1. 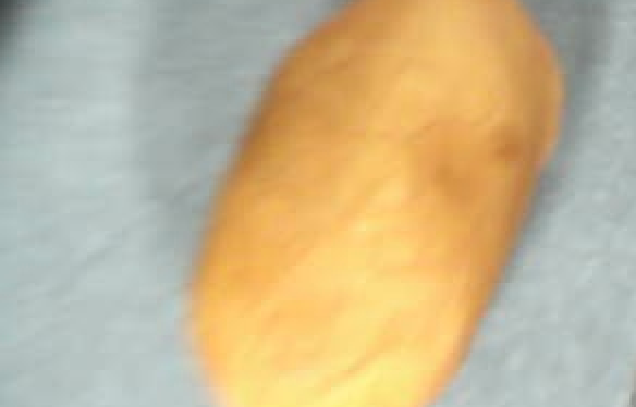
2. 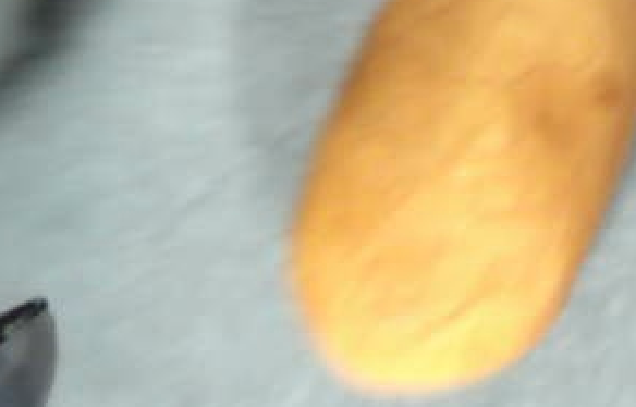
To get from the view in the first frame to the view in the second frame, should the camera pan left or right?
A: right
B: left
B

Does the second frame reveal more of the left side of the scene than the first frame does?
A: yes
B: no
A

